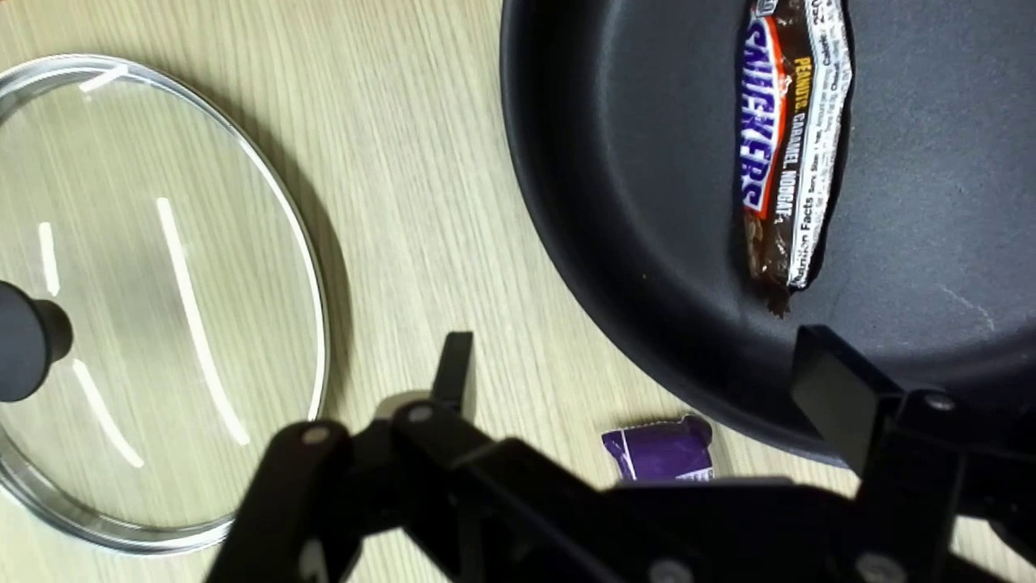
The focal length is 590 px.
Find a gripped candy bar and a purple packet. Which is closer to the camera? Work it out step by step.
Gripped candy bar: pixel (796, 63), depth ≈ 21.4 cm
Purple packet: pixel (660, 450), depth ≈ 25.8 cm
Depths: 21.4 < 25.8
Closer to the camera: gripped candy bar
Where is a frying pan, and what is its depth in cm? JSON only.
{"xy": [617, 65], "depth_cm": 25.1}
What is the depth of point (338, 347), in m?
0.306
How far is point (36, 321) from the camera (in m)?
0.263
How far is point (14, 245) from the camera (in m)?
0.344
